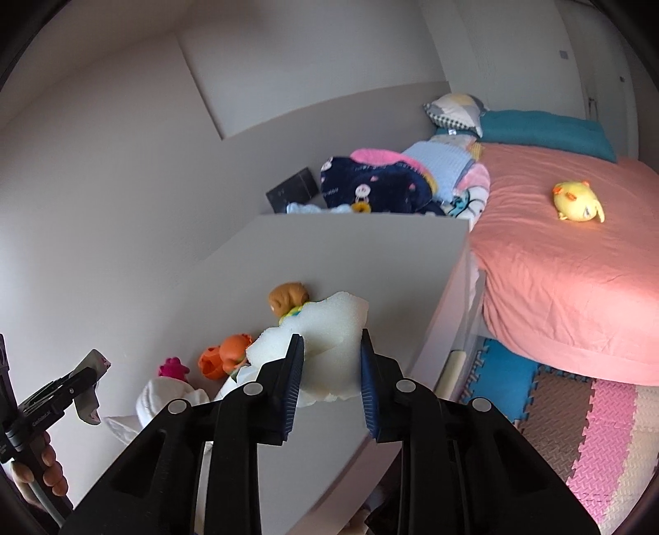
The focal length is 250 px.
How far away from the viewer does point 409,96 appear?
45.51 inches

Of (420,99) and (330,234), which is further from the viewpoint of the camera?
(420,99)

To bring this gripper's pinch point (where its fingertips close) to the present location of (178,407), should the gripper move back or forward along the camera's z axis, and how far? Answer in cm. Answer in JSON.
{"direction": "back", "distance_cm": 6.6}

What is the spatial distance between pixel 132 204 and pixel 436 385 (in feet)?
2.356

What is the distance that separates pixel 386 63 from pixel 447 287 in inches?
53.95

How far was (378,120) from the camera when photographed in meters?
0.950

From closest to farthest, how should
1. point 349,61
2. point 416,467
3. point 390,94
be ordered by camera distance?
point 416,467 → point 349,61 → point 390,94

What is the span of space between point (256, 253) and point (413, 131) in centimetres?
126.6

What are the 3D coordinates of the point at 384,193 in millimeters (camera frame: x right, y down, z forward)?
(126, -192, 552)

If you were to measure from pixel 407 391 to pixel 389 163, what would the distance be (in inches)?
25.49

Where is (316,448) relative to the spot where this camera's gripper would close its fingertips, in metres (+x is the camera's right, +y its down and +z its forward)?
(-0.011, 0.094, 0.031)

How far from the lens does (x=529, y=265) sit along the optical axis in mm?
544

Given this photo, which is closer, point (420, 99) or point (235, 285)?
point (235, 285)

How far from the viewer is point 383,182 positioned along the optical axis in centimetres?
55.9

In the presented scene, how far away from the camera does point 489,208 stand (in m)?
0.751

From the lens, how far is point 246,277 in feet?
1.281

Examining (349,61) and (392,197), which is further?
(349,61)

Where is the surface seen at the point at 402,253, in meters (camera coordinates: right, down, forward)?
(0.090, -0.029, 0.302)

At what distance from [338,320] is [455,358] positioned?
0.463m

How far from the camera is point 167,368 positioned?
0.227 metres

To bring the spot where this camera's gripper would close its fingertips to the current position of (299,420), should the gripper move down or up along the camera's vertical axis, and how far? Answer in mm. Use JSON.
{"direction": "down", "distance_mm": 81}

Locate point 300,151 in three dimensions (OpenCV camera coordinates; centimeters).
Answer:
(-8.4, -37.0, 67.6)

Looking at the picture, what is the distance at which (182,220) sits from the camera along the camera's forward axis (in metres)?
0.470

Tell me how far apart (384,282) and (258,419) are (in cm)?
22.8

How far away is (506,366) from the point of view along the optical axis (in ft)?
2.488

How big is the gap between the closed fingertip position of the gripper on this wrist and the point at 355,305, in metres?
0.026

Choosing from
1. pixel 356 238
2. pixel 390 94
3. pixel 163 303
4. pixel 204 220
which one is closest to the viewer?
pixel 356 238
